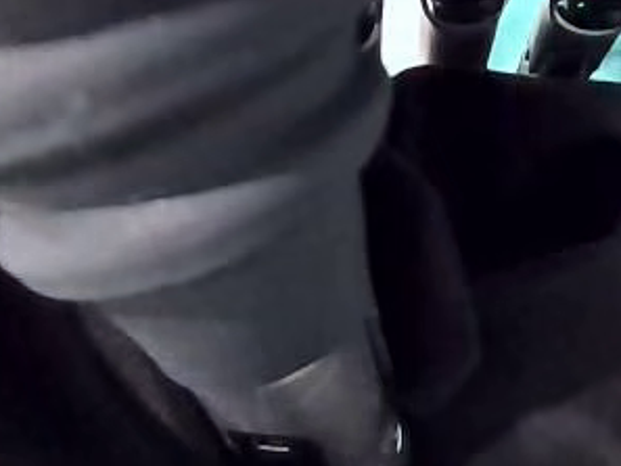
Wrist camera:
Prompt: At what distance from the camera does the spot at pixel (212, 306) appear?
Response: 0.063 m

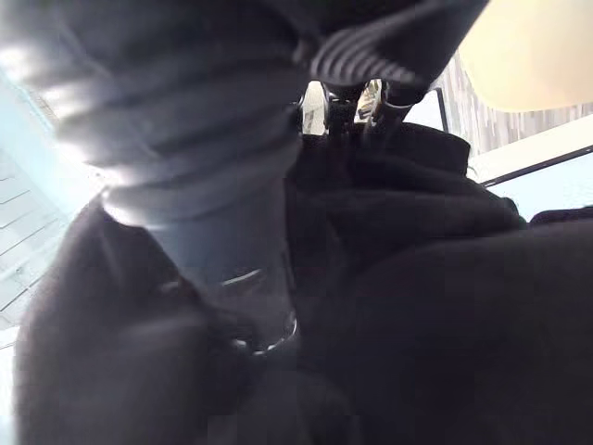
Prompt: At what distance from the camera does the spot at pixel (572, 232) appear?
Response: 0.104 m

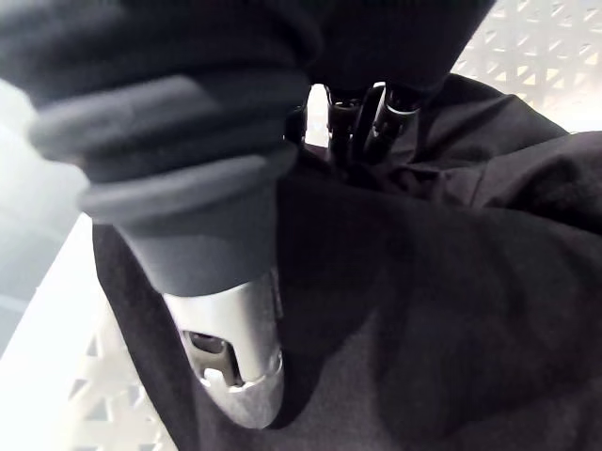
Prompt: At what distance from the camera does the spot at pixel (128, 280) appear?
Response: 0.099 m

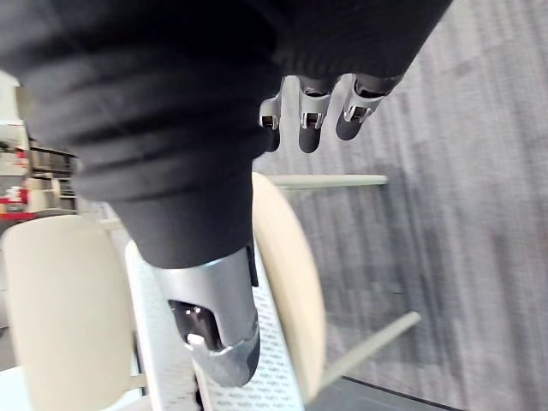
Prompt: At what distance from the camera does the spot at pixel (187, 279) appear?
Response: 0.063 m

